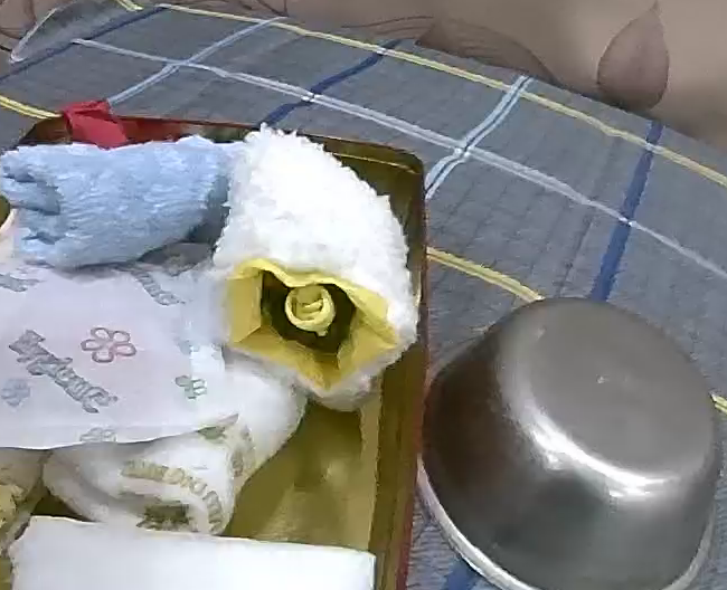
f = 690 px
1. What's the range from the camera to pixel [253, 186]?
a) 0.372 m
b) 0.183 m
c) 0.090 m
b) 0.183 m
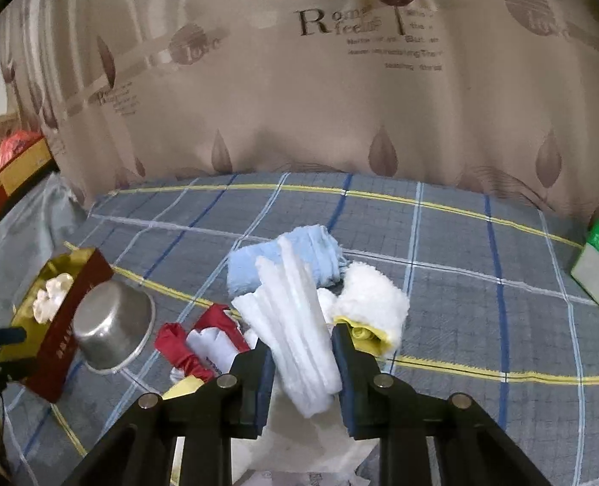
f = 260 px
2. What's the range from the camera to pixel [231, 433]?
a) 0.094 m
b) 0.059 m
b) 0.059 m
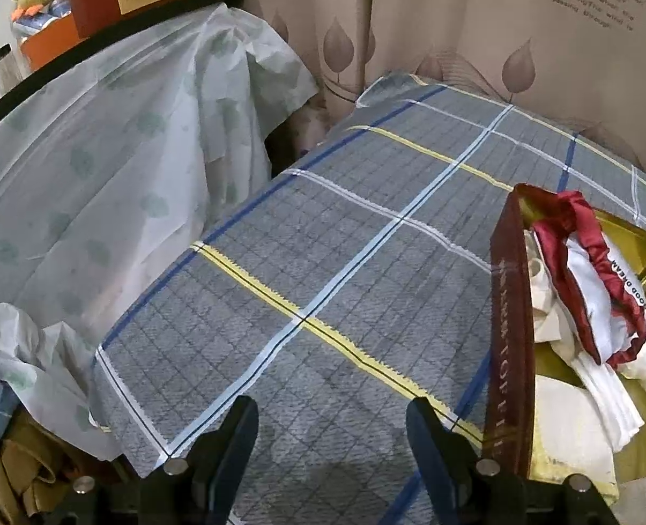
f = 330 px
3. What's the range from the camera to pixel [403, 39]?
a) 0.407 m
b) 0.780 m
a) 0.407 m
